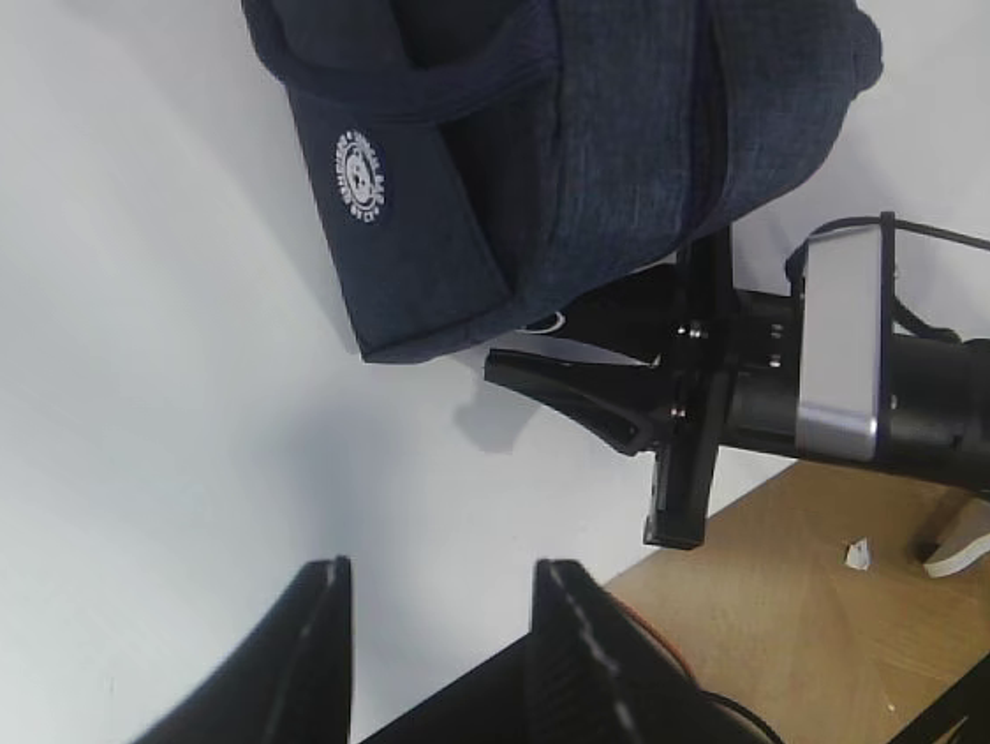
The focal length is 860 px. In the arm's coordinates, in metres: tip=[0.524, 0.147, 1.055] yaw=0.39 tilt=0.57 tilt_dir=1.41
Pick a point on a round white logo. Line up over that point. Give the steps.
Round white logo: at (360, 171)
Where the gripper would land: (243, 541)
Gap right in the picture: about 0.032 m
Gap up in the picture: about 0.141 m
Picture right, in the arm's axes = (cos(yaw), sin(yaw)) = (cos(0.39), sin(0.39)) = (0.925, 0.380)
Picture up, in the arm's axes = (-sin(yaw), cos(yaw)) = (-0.380, 0.925)
Move = gap right * picture right + gap up * picture up = 0.032 * (0.925, 0.380) + 0.141 * (-0.380, 0.925) = (-0.024, 0.143) m
New position = tip + move = (0.524, 0.147) + (-0.024, 0.143) = (0.500, 0.290) m
Length of the move = sqrt((-0.024)^2 + 0.143^2) = 0.145 m
Lined up already (within 0.02 m)? 0.145 >= 0.02, so no
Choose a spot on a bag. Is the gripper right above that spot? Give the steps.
Bag: at (511, 154)
Where the gripper would land: (243, 541)
Gap right in the picture: about 0.055 m
Gap up in the picture: about 0.117 m
Picture right, in the arm's axes = (cos(yaw), sin(yaw)) = (cos(0.39), sin(0.39)) = (0.925, 0.380)
Picture up, in the arm's axes = (-sin(yaw), cos(yaw)) = (-0.380, 0.925)
Move = gap right * picture right + gap up * picture up = 0.055 * (0.925, 0.380) + 0.117 * (-0.380, 0.925) = (0.006, 0.129) m
New position = tip + move = (0.524, 0.147) + (0.006, 0.129) = (0.530, 0.276) m
Length of the move = sqrt(0.006^2 + 0.129^2) = 0.129 m
Lined up (within 0.02 m)? 0.129 >= 0.02, so no
